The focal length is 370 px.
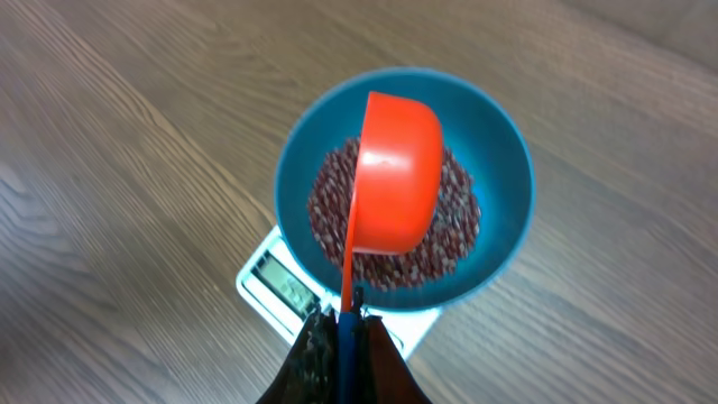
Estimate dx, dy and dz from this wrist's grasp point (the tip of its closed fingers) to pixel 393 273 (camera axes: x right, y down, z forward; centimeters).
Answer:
(2.8, 1.9, 17.4)

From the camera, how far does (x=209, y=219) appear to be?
36.1 cm

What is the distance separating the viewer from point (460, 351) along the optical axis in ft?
0.963

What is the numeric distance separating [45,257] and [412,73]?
409 mm

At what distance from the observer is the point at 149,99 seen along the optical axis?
420mm

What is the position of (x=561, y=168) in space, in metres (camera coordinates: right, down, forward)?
(0.186, -0.029, 0.328)

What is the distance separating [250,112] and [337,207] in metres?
0.181

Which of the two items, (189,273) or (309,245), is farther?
(189,273)

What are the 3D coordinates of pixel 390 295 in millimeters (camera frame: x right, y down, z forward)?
(25, 68, 259)

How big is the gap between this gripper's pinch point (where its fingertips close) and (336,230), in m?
0.182

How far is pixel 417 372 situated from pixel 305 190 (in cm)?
17.2

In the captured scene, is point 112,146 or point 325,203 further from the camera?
point 112,146

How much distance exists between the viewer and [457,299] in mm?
211

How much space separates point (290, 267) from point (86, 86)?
358 mm

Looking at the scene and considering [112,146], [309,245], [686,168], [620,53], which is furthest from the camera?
[112,146]

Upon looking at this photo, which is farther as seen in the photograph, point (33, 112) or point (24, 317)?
point (33, 112)

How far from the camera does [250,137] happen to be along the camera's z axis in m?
0.384

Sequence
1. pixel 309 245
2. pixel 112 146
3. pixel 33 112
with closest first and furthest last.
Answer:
pixel 309 245, pixel 112 146, pixel 33 112

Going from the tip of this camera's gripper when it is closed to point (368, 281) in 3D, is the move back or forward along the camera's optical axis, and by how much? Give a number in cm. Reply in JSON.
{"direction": "forward", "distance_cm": 17.4}

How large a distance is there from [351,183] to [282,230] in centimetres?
7.4

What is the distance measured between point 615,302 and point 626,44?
0.833 ft

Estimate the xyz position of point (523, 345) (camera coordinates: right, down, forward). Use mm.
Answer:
(134, 116, 289)

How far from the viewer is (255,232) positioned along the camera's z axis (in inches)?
13.78

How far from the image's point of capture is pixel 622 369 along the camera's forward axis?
0.274 m

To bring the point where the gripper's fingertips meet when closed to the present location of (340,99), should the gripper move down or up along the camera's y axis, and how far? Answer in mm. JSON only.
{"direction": "up", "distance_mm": 110}

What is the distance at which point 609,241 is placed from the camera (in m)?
0.303

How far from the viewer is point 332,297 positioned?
0.990ft
